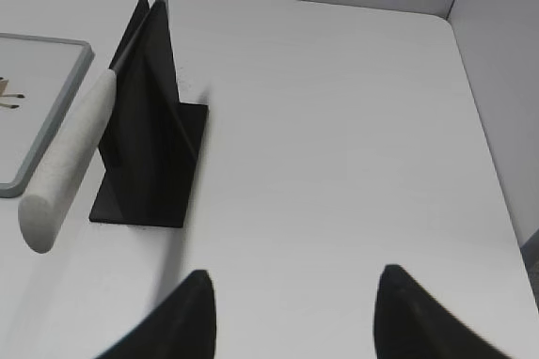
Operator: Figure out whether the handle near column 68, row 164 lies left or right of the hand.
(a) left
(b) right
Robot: (a) left
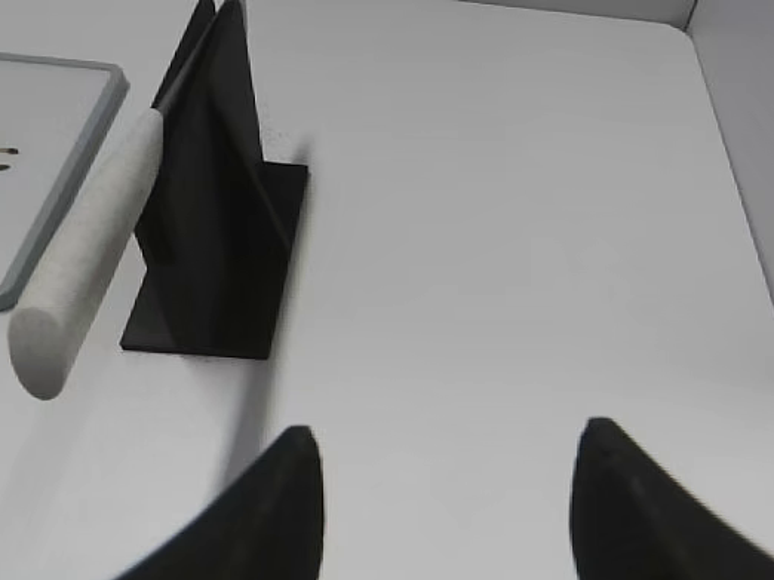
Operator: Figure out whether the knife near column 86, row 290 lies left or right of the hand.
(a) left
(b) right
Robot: (a) left
